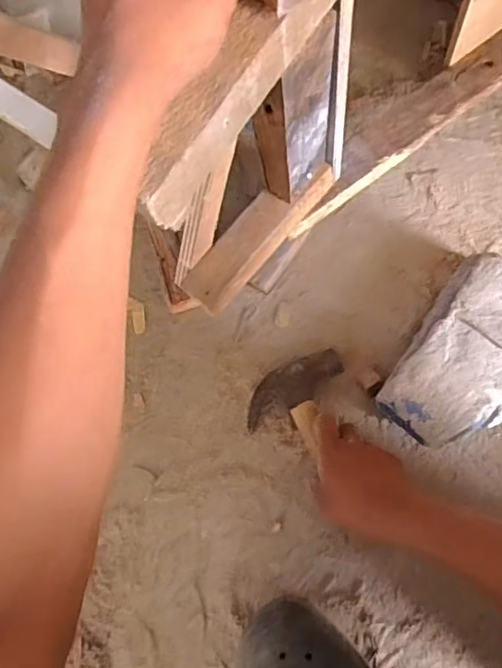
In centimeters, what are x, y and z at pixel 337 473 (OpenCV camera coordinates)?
(7.9, 12.9, 49.0)

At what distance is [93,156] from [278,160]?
270mm

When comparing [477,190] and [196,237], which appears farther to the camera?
[477,190]

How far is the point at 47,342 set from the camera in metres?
0.234

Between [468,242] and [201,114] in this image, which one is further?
[468,242]

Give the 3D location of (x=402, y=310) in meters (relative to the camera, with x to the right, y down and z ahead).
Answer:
(0.181, -0.027, 0.640)

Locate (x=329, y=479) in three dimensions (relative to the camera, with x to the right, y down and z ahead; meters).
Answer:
(0.073, 0.137, 0.497)

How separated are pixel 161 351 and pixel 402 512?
34.5 centimetres

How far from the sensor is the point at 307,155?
521 millimetres

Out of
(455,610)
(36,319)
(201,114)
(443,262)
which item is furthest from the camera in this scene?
(443,262)

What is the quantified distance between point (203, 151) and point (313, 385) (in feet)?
1.081

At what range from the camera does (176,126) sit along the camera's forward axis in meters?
0.324

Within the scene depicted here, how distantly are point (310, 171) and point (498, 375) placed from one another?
0.910 ft

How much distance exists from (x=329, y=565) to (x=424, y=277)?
0.343m

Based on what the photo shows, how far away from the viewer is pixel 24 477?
221mm

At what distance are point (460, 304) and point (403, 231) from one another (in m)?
0.134

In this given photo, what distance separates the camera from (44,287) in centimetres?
23.6

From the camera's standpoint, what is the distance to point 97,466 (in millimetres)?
244

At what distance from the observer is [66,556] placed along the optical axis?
23.0 centimetres

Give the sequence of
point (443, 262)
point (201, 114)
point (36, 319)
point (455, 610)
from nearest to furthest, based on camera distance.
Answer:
point (36, 319) < point (201, 114) < point (455, 610) < point (443, 262)

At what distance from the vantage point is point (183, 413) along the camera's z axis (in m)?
0.624

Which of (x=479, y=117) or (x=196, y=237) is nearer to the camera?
(x=196, y=237)

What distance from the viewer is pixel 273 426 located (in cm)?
60.7
